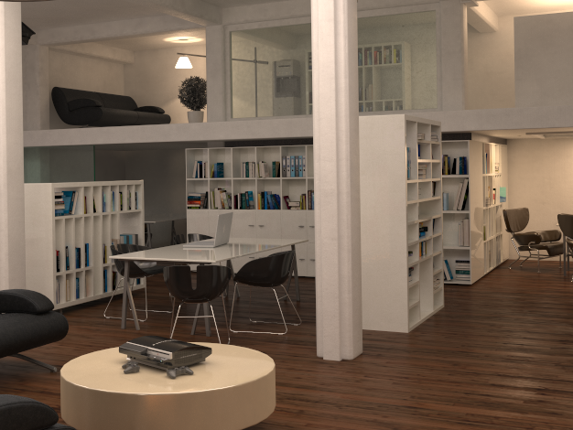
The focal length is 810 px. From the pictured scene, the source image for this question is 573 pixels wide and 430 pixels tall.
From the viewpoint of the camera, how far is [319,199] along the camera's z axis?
8811mm

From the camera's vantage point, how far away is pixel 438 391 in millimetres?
7595

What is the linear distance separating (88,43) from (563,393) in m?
15.5

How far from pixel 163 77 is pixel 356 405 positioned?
15.7 m

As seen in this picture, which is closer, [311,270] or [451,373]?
[451,373]

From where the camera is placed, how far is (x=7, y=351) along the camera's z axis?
7638 millimetres

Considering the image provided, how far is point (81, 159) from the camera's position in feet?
56.3

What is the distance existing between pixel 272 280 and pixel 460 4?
6945 millimetres

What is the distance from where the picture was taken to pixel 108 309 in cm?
1203

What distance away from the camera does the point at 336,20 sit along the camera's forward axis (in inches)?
339

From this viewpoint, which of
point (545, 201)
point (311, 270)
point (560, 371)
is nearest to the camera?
point (560, 371)

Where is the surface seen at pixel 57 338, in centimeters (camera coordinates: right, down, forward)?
(-237, 127, 832)

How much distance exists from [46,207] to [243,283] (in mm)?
3176

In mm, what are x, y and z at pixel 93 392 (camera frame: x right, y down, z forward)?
(-1314, 1212, 5527)

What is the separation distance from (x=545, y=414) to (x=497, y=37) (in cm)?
1266

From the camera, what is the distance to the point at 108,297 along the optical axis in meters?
13.2

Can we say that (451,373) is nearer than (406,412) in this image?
No

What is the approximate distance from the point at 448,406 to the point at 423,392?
0.47 metres

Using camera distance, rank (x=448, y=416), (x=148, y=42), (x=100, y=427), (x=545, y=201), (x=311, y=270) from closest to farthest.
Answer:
(x=100, y=427), (x=448, y=416), (x=311, y=270), (x=545, y=201), (x=148, y=42)

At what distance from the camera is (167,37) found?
1959 centimetres

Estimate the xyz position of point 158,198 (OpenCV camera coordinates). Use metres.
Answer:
(-3.43, -0.43, 21.63)

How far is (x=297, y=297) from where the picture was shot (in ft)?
41.8

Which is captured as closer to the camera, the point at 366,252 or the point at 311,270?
the point at 366,252
